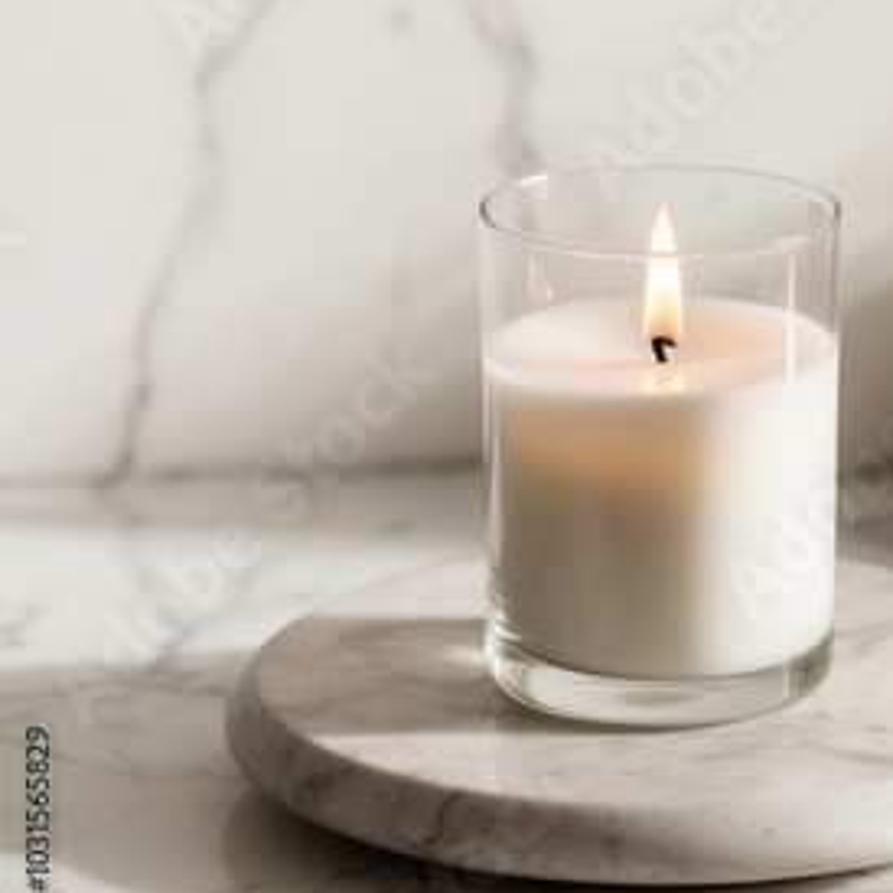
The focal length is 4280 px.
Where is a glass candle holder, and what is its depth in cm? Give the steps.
Position in the image: (659, 441)
Endpoints: (659, 167), (659, 721)
Apparent span = 721 - 167 = 554 px
Physical span ≈ 11.6 cm
Depth = focal length * physical span / apparent span = 4280 * 11.6 / 554 = 89.6 cm
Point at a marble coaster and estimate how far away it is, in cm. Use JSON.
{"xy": [659, 796], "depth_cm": 85.5}
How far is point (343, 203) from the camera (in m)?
1.087
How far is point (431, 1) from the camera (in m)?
1.076
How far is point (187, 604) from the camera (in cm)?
102.4
